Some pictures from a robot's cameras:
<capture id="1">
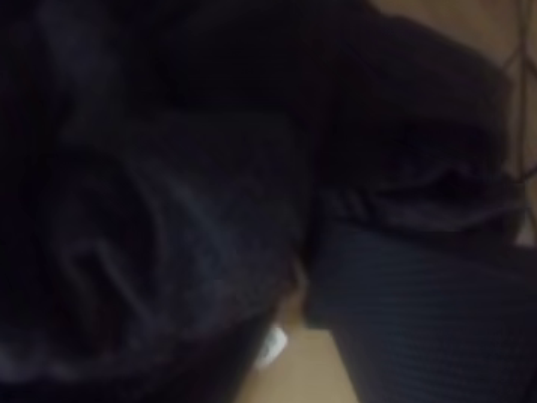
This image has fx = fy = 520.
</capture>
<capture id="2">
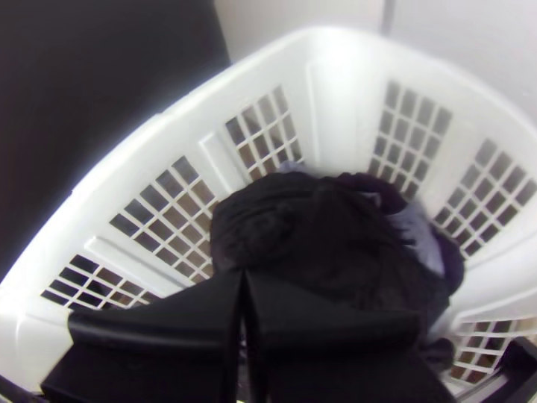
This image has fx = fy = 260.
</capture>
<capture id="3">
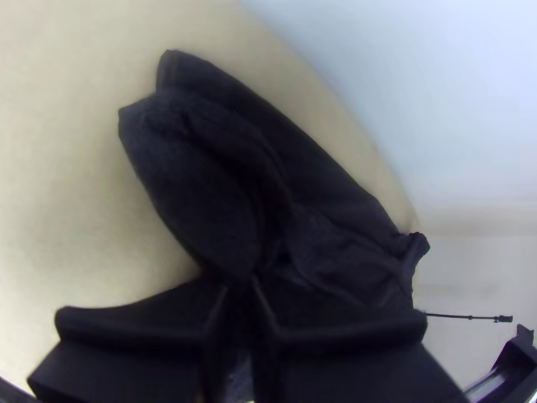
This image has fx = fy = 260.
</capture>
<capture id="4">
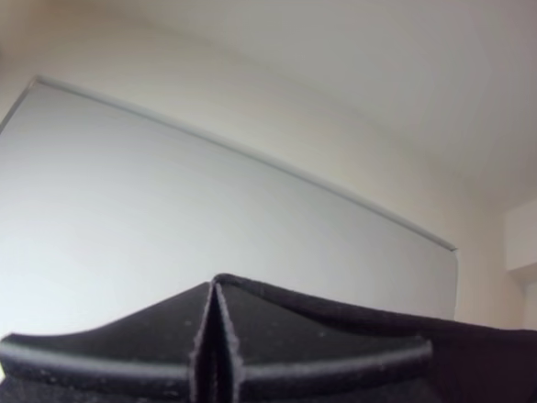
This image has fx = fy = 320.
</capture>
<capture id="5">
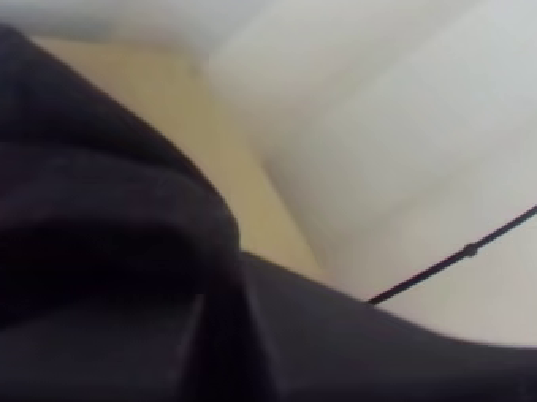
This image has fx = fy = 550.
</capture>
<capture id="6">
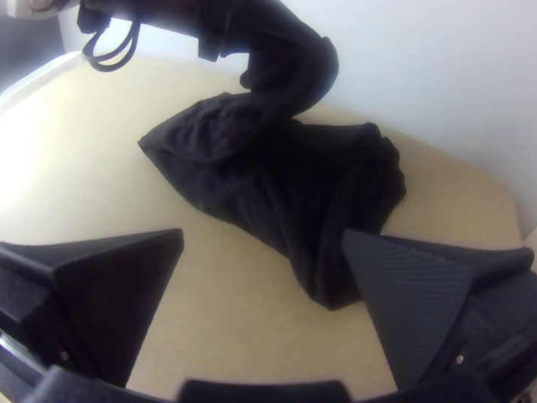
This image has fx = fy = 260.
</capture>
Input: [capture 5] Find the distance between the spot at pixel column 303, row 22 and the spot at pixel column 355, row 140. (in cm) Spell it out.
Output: Eighty centimetres
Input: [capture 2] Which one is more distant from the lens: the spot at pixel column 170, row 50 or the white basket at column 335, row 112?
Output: The spot at pixel column 170, row 50
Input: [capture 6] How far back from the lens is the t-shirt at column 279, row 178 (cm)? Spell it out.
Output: Twenty-six centimetres
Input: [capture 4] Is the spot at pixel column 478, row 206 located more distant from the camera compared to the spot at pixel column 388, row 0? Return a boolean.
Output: True
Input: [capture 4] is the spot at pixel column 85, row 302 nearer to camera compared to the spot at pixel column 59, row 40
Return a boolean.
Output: True
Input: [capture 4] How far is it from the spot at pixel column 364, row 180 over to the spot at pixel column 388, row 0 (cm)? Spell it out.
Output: Sixty-one centimetres
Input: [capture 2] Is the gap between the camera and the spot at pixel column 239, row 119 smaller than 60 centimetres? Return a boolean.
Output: True
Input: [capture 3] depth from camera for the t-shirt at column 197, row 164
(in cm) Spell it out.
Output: Eleven centimetres
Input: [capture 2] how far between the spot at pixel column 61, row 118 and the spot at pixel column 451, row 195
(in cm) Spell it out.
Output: Eighty-five centimetres
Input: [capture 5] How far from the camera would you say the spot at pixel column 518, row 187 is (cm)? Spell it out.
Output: One hundred fifty-six centimetres
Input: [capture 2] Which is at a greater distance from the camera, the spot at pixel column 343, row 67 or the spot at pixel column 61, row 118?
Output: The spot at pixel column 61, row 118
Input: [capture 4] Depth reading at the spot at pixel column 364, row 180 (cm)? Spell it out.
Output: One hundred ten centimetres
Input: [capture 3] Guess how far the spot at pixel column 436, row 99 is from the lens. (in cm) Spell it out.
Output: Thirty-eight centimetres
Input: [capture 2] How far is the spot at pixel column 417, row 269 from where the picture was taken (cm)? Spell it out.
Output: Twenty-five centimetres
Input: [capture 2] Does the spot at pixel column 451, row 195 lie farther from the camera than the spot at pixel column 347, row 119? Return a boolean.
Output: False
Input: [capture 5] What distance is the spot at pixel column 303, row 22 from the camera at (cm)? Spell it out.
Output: Ninety-seven centimetres
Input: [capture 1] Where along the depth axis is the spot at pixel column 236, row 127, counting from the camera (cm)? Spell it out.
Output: Eleven centimetres
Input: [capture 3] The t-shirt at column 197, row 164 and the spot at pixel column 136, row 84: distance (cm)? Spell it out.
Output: Six centimetres
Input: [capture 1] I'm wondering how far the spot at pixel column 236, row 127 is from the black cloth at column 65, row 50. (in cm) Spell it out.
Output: Five centimetres
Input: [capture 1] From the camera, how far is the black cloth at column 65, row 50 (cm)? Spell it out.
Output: Twelve centimetres
